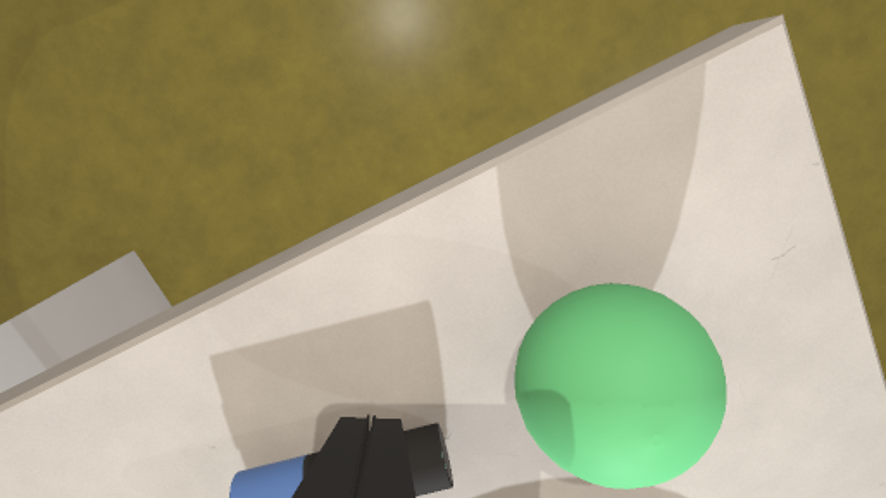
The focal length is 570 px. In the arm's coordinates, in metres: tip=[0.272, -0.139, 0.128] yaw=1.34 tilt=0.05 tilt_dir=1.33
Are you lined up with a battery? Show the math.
Battery: pixel (281, 479)
Spot straight below the gripper: (382, 329)
Offset right in the image ~ -0.031 m
Offset up in the image ~ -0.045 m
Image right, in the arm's axes = (cos(yaw), sin(yaw)) = (cos(1.34), sin(1.34)) = (0.229, 0.973)
Image up, in the arm's axes = (-sin(yaw), cos(yaw)) = (-0.973, 0.229)
Move = offset right * image right + offset up * image up = -0.031 * (0.229, 0.973) + (-0.045) * (-0.973, 0.229) = (0.037, -0.040) m
New position = tip + move = (0.272, -0.139) + (0.037, -0.040) = (0.309, -0.179) m
Length of the move = sqrt(0.037**2 + (-0.040)**2) = 0.054 m
Lined up (within 0.02 m)? 0.054 >= 0.02, so no
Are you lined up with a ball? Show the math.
Ball: pixel (621, 386)
Spot straight below the gripper: (382, 329)
Offset right in the image ~ 0.059 m
Offset up in the image ~ 0.009 m, ignoring height (the point only appears below the landing spot because of the viewpoint)
Image right, in the arm's axes = (cos(yaw), sin(yaw)) = (cos(1.34), sin(1.34)) = (0.229, 0.973)
Image up, in the arm's axes = (-sin(yaw), cos(yaw)) = (-0.973, 0.229)
Move = offset right * image right + offset up * image up = 0.059 * (0.229, 0.973) + 0.009 * (-0.973, 0.229) = (0.005, 0.059) m
New position = tip + move = (0.272, -0.139) + (0.005, 0.059) = (0.277, -0.080) m
Length of the move = sqrt(0.005**2 + 0.059**2) = 0.059 m
Lined up (within 0.02 m)? 0.059 >= 0.02, so no
